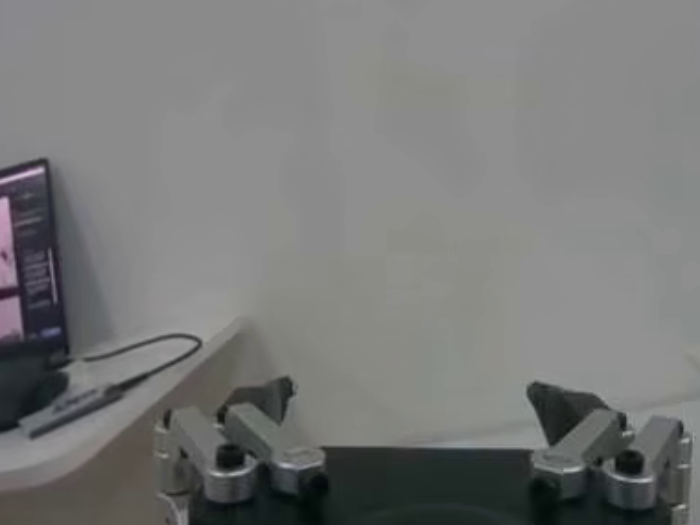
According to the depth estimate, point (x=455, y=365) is 72.9 centimeters from the camera.
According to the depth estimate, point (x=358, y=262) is 74.0 centimeters from the camera.
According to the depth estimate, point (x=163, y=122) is 77.8 centimeters from the camera.
